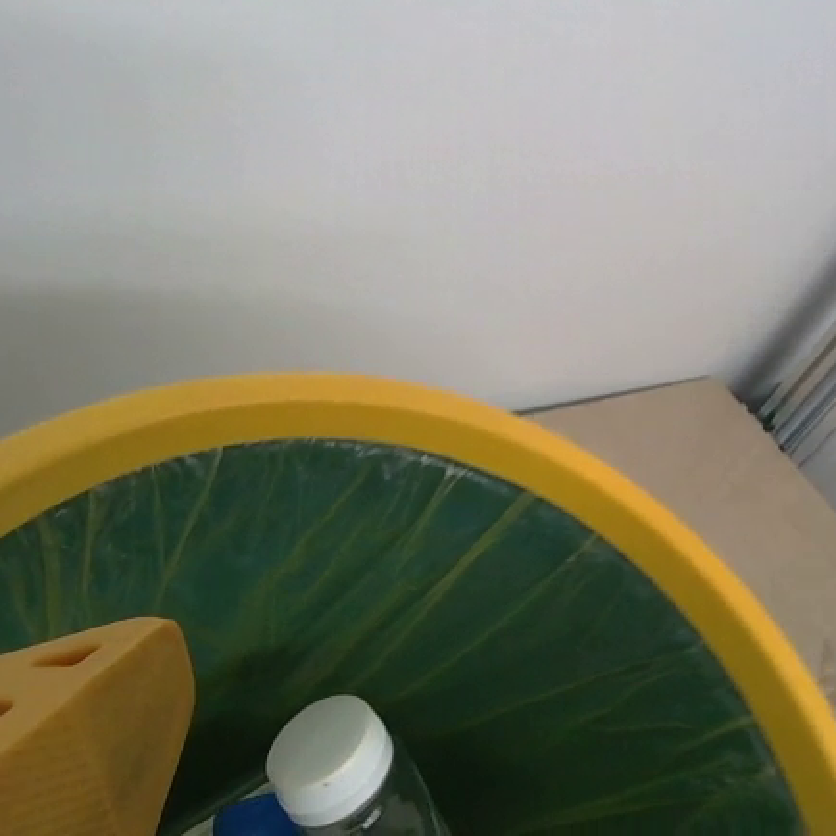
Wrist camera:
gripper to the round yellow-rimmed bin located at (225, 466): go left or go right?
Left

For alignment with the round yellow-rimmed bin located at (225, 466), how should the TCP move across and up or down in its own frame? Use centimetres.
9.0 cm left / 5.6 cm down

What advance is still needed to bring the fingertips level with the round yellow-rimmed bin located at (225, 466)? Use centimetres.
12.5 cm

